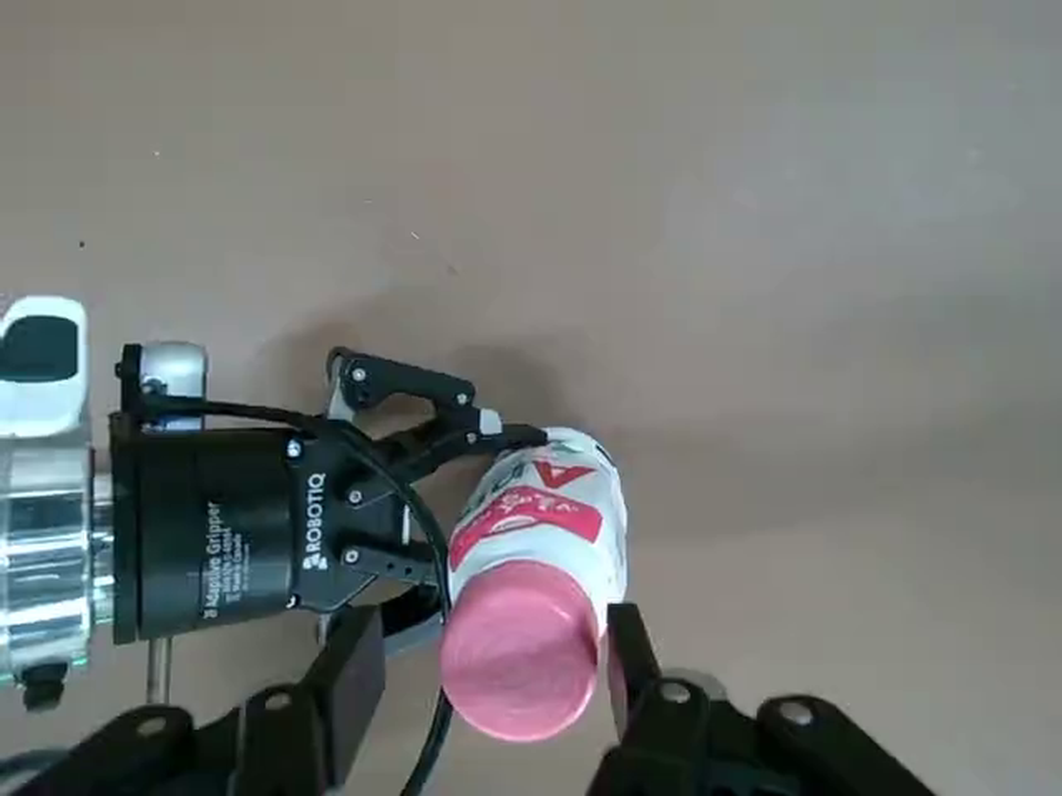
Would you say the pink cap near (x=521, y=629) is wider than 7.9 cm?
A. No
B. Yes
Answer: A. No
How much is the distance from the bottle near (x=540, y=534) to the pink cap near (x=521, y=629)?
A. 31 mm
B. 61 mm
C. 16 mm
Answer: A. 31 mm
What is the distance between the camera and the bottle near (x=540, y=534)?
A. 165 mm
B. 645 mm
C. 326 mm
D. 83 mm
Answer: A. 165 mm
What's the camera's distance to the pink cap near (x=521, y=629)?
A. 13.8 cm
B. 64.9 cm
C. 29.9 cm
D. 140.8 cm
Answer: A. 13.8 cm
